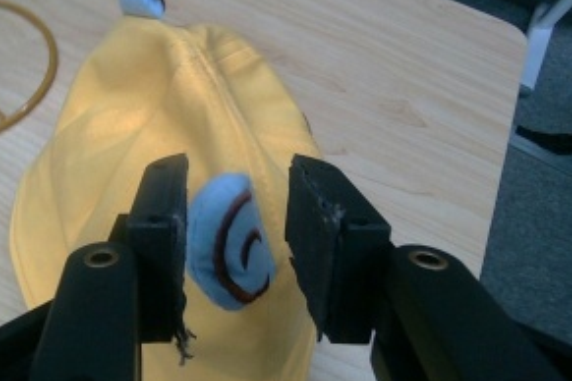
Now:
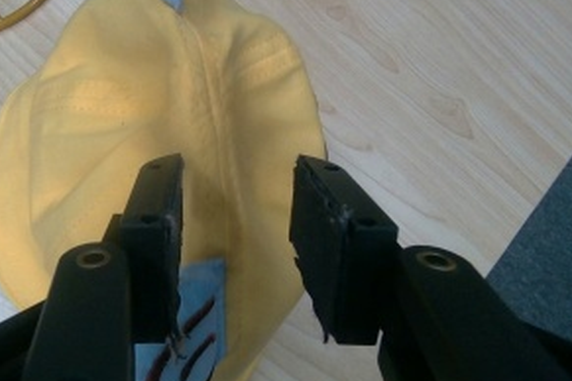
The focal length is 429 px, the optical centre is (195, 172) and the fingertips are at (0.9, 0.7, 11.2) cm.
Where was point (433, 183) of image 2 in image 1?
[408, 166]
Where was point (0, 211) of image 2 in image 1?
[35, 261]
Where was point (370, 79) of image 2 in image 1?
[325, 101]
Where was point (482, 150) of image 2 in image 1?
[438, 133]
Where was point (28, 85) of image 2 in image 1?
[42, 153]
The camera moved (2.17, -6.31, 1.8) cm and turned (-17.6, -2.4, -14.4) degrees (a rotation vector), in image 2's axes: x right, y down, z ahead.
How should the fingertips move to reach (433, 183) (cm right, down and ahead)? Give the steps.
In image 1: (408, 166)
Lens distortion: small
Corrected for the turn = (408, 166) rotated by (17.6, 2.4, 14.4) degrees = (450, 89)
Shift in y = 89 - 183 = -94 px
Pixels from centre = 89 - 172 = -83 px
Depth = (focal length * move down - pixels from centre * move ahead) / shift = (429 * (-6.31) - (-83) * 1.8) / (-94) = (-2706.99 - (-149.4)) / (-94) = -2557.59 / (-94) = 27.2 cm
Right of the camera = (x - centre x) * depth / focal length = (433 - 195) * 27.2 / 429 = 15.1 cm
Down from the camera = (y - centre y) * depth / focal length = (183 - 172) * 27.2 / 429 = 0.7 cm
From the fingertips = (right, down, depth) - fingertips = (15.1, 0.7, 27.2) - (0.9, 0.7, 11.2) = (14.2, 0.0, 16.0) cm
Between the fingers? no
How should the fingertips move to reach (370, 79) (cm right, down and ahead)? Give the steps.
In image 1: (325, 101)
Lens distortion: small
Corrected for the turn = (325, 101) rotated by (17.6, 2.4, 14.4) degrees = (391, -4)
Shift in y = -4 - 79 = -83 px
Pixels from centre = -4 - 172 = -176 px
Depth = (focal length * move down - pixels from centre * move ahead) / shift = (429 * (-6.31) - (-176) * 1.8) / (-83) = (-2706.99 - (-316.8)) / (-83) = -2390.19 / (-83) = 28.8 cm
Right of the camera = (x - centre x) * depth / focal length = (370 - 195) * 28.8 / 429 = 11.7 cm
Down from the camera = (y - centre y) * depth / focal length = (79 - 172) * 28.8 / 429 = -6.2 cm
From the fingertips = (right, down, depth) - fingertips = (11.7, -6.2, 28.8) - (0.9, 0.7, 11.2) = (10.8, -6.9, 17.6) cm
Between the fingers? no
